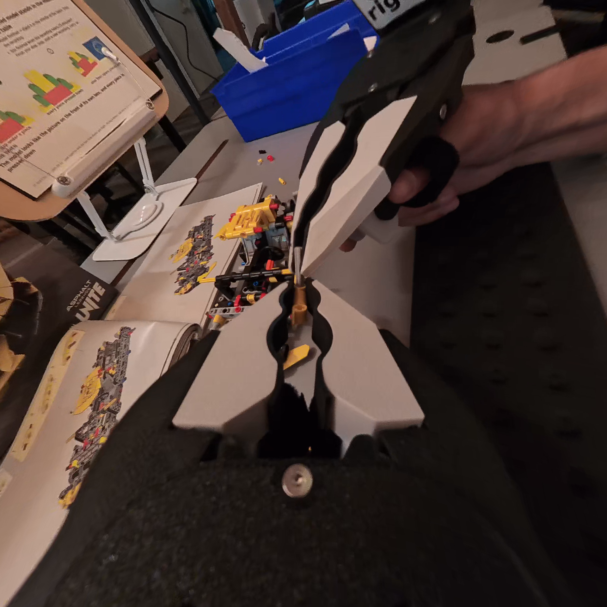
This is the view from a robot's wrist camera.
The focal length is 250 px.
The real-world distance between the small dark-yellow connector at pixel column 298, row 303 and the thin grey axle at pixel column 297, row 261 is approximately 2.6 centimetres.
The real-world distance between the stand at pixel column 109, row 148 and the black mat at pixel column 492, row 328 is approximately 50.5 centimetres.
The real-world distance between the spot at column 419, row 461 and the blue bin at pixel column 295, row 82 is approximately 54.7 centimetres.
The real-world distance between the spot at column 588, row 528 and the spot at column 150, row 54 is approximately 244.3 centimetres.
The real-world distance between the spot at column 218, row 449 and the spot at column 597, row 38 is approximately 123.8 centimetres.
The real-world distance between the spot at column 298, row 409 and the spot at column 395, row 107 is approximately 20.2 centimetres.
